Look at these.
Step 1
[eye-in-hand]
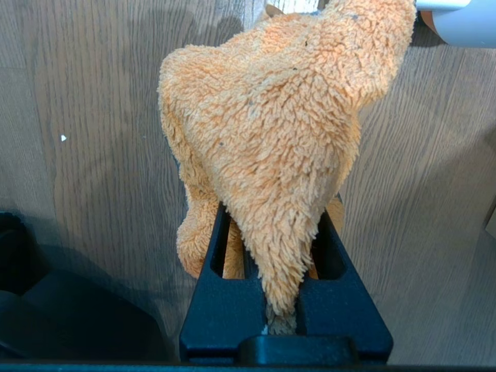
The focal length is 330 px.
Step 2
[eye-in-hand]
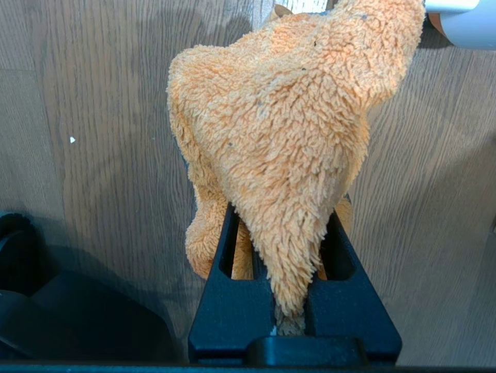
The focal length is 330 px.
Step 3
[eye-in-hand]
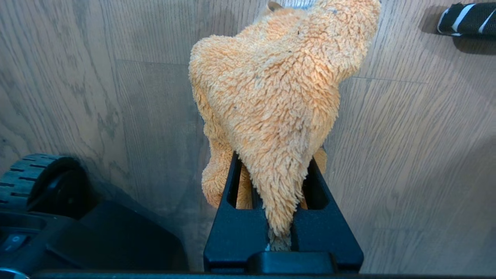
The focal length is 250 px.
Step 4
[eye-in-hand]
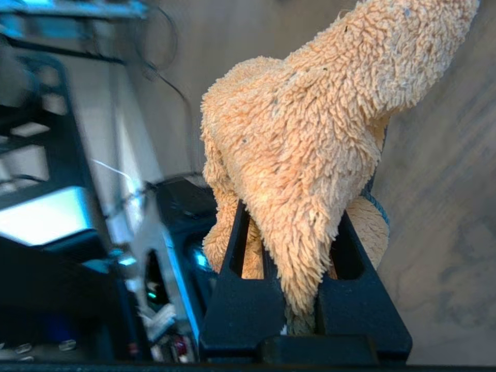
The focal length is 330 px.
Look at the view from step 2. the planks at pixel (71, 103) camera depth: 38 cm
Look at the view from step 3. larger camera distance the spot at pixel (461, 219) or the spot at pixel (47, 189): the spot at pixel (461, 219)
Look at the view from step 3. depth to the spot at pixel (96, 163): 45 cm
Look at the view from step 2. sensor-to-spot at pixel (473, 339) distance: 53 cm
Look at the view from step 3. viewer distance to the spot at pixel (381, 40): 35 cm
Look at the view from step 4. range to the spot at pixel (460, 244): 30 cm
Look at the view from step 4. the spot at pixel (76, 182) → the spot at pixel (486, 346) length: 43 cm
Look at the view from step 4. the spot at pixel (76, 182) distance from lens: 36 cm
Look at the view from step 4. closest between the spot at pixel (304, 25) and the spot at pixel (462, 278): the spot at pixel (462, 278)
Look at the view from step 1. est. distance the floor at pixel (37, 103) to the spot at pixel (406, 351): 66 cm
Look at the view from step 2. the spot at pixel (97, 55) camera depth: 36 cm
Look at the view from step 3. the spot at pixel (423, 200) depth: 49 cm
